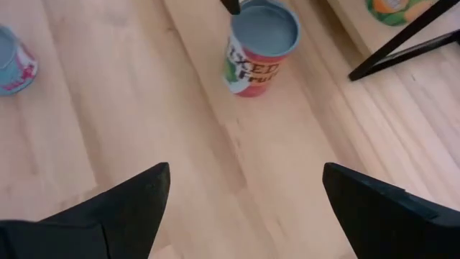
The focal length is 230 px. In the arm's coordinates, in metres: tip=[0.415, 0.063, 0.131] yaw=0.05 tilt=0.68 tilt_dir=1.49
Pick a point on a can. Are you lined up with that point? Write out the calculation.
Can: pixel (264, 37)
Spot straight below the gripper: (225, 190)
Gap right in the picture ≈ 0.026 m
Gap up in the picture ≈ 0.127 m
Picture right, in the arm's axes = (cos(yaw), sin(yaw)) = (cos(0.05), sin(0.05)) = (0.999, 0.050)
Picture up, in the arm's axes = (-sin(yaw), cos(yaw)) = (-0.050, 0.999)
Move = gap right * picture right + gap up * picture up = 0.026 * (0.999, 0.050) + 0.127 * (-0.050, 0.999) = (0.020, 0.128) m
New position = tip + move = (0.415, 0.063) + (0.020, 0.128) = (0.435, 0.191) m
Length of the move = sqrt(0.020^2 + 0.128^2) = 0.130 m
Lined up (within 0.02 m)? 0.130 >= 0.02, so no
